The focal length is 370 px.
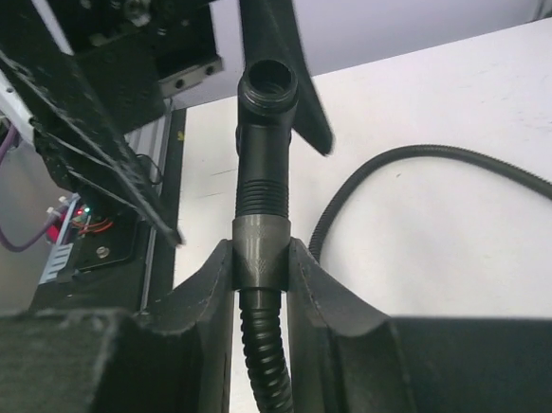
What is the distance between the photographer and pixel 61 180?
392mm

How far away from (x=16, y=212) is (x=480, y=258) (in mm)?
609

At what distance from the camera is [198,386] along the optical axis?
0.210 feet

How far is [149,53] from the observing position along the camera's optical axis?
176 mm

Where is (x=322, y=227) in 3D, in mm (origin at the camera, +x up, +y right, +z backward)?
(-23, 49, -396)

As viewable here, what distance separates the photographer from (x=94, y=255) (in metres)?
0.421

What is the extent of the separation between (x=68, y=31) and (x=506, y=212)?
0.396m

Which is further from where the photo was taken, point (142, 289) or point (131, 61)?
point (142, 289)

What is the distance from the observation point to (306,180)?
1.530ft

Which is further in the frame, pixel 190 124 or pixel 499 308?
pixel 190 124

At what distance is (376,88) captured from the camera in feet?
1.934

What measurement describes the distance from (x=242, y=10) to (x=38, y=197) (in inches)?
20.27

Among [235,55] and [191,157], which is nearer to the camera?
[191,157]

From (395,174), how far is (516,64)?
304 mm

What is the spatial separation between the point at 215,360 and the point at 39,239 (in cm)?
49.7

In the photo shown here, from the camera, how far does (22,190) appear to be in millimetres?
580

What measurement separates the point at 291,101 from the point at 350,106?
1.483 ft

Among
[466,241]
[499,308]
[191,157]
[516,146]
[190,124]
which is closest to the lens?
[499,308]

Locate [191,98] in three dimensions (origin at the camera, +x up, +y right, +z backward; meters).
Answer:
(0.212, -0.166, -0.715)

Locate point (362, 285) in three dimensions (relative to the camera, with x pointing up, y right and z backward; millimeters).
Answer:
(-74, 80, -346)

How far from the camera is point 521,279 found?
32.0 centimetres

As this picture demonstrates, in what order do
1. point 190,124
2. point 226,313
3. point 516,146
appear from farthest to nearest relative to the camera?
point 190,124, point 516,146, point 226,313

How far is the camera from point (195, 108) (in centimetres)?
66.9
